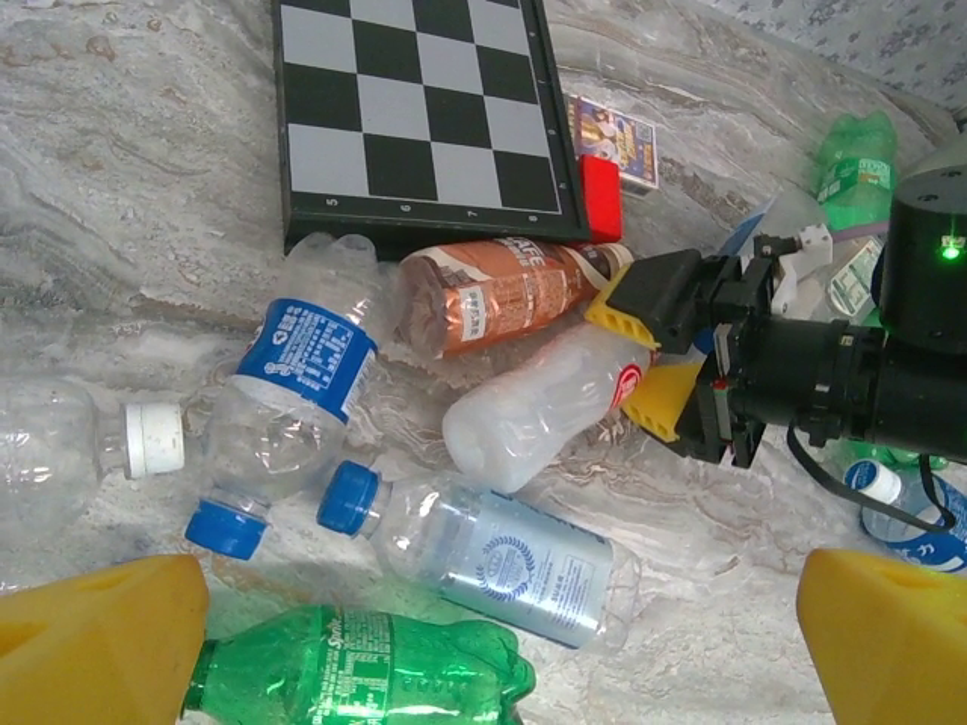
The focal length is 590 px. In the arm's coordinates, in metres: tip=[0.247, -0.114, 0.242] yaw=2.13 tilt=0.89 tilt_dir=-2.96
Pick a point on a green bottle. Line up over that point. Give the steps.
Green bottle: at (363, 672)
Spot straight below the gripper: (305, 585)
Error right in the picture ≈ 0.018 m
Error up in the picture ≈ -0.032 m
Picture right, in the arm's axes = (cos(yaw), sin(yaw)) = (cos(2.13), sin(2.13)) = (-0.531, 0.848)
Picture up, in the arm's axes = (-sin(yaw), cos(yaw)) = (-0.848, -0.531)
Move = error right · picture right + error up · picture up = 0.018 · (-0.531, 0.848) + (-0.032) · (-0.848, -0.531) = (0.018, 0.032) m
Goal = tip + move = (0.247, -0.114) + (0.018, 0.032) = (0.265, -0.082) m
Length of the move = √(0.018² + 0.032²) = 0.037 m
Lined up before the move (within 0.02 m)? 0.037 ≥ 0.02, so no
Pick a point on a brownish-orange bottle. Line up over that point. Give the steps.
Brownish-orange bottle: at (499, 290)
Spot straight below the gripper: (305, 585)
Error right in the picture ≈ 0.073 m
Error up in the picture ≈ 0.145 m
Picture right, in the arm's axes = (cos(yaw), sin(yaw)) = (cos(2.13), sin(2.13)) = (-0.531, 0.848)
Picture up, in the arm's axes = (-sin(yaw), cos(yaw)) = (-0.848, -0.531)
Move = error right · picture right + error up · picture up = 0.073 · (-0.531, 0.848) + 0.145 · (-0.848, -0.531) = (-0.162, -0.015) m
Goal = tip + move = (0.247, -0.114) + (-0.162, -0.015) = (0.085, -0.129) m
Length of the move = √((-0.162)² + (-0.015)²) = 0.163 m
Lined up before the move (within 0.02 m)? 0.163 ≥ 0.02, so no
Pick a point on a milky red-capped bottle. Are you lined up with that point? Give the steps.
Milky red-capped bottle: at (544, 405)
Spot straight below the gripper: (305, 585)
Error right in the picture ≈ 0.101 m
Error up in the picture ≈ 0.088 m
Picture right, in the arm's axes = (cos(yaw), sin(yaw)) = (cos(2.13), sin(2.13)) = (-0.531, 0.848)
Picture up, in the arm's axes = (-sin(yaw), cos(yaw)) = (-0.848, -0.531)
Move = error right · picture right + error up · picture up = 0.101 · (-0.531, 0.848) + 0.088 · (-0.848, -0.531) = (-0.128, 0.039) m
Goal = tip + move = (0.247, -0.114) + (-0.128, 0.039) = (0.119, -0.075) m
Length of the move = √((-0.128)² + 0.039²) = 0.134 m
Lined up (within 0.02 m)? 0.134 ≥ 0.02, so no
